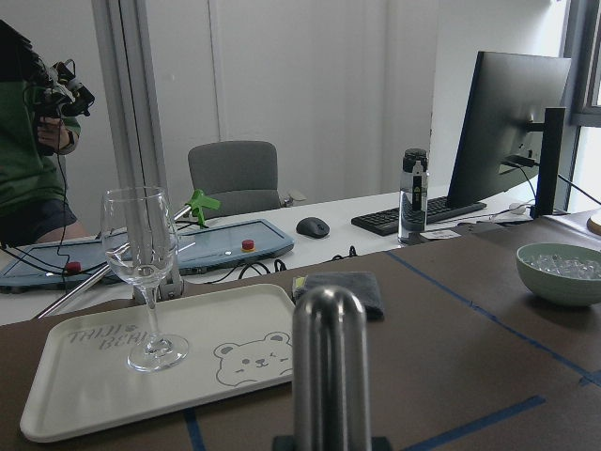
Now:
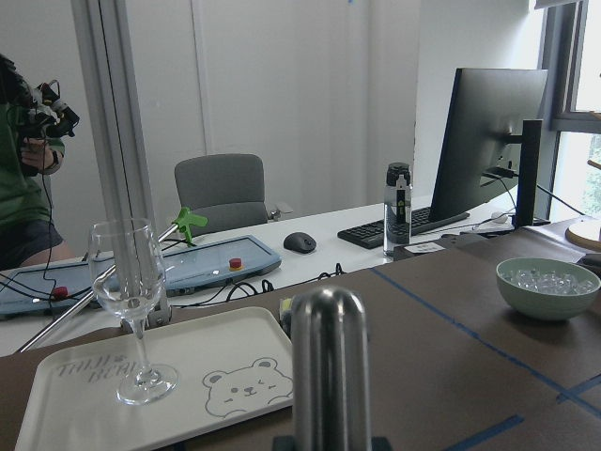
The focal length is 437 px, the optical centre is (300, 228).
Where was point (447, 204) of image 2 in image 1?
[464, 192]
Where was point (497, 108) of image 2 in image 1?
[520, 94]
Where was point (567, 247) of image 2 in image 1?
[589, 237]
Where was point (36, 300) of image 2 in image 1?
[49, 274]
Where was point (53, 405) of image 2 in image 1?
[63, 369]
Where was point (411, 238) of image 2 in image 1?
[427, 226]
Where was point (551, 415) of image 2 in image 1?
[574, 397]
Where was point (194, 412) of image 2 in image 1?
[205, 381]
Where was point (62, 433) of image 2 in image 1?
[72, 396]
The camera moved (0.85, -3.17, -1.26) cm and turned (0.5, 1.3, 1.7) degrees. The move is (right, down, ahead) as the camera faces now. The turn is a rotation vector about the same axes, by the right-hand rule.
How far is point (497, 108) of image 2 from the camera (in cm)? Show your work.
Match in image 1: (520, 94)
Lens distortion: small
With the camera's turn undone = (520, 94) rotated by (-0.5, -1.3, -1.7) degrees = (503, 93)
Shift in y = 93 - 108 = -15 px
Pixels from centre = 93 - 228 = -135 px
Depth = (focal length * move down - pixels from centre * move ahead) / shift = (437 * (-3.17) - (-135) * (-1.26)) / (-15) = (-1385.29 - 170.1) / (-15) = -1555.39 / (-15) = 103.7 cm
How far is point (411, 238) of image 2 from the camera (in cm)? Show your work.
Match in image 1: (427, 226)
Lens distortion: small
With the camera's turn undone = (427, 226) rotated by (-0.5, -1.3, -1.7) degrees = (416, 226)
Shift in y = 226 - 238 = -12 px
Pixels from centre = 226 - 228 = -2 px
Depth = (focal length * move down - pixels from centre * move ahead) / shift = (437 * (-3.17) - (-2) * (-1.26)) / (-12) = (-1385.29 - 2.52) / (-12) = -1387.81 / (-12) = 115.7 cm
